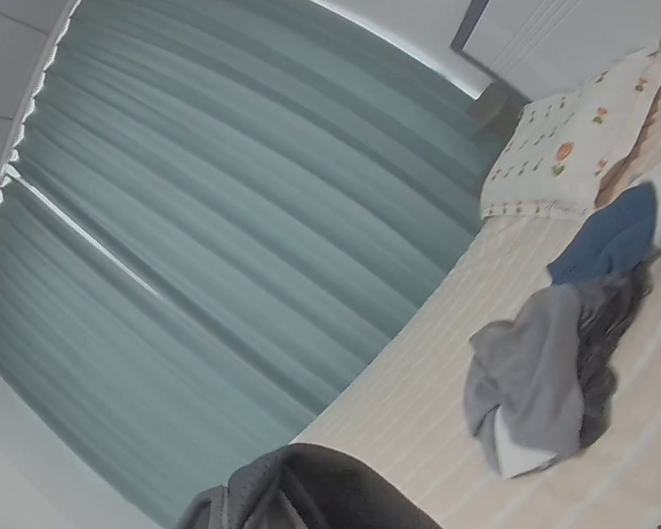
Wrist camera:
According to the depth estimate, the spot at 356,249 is one hundred sixty-eight centimetres from the camera.
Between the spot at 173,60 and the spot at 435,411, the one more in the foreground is the spot at 435,411.
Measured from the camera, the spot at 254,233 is one hundred seventy-one centimetres away.
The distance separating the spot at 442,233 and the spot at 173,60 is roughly one hundred fifty-seven centimetres.
